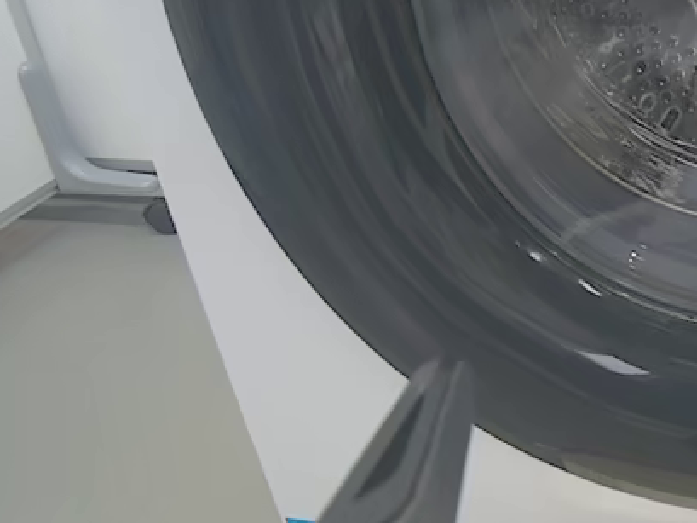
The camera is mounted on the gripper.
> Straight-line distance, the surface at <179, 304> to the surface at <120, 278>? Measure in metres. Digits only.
0.119
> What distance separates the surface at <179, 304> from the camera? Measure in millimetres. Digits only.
1061
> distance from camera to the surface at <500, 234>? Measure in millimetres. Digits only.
398
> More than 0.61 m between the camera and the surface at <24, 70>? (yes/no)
Yes
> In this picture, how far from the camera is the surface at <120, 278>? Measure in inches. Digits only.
45.0
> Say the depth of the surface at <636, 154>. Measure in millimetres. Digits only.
390
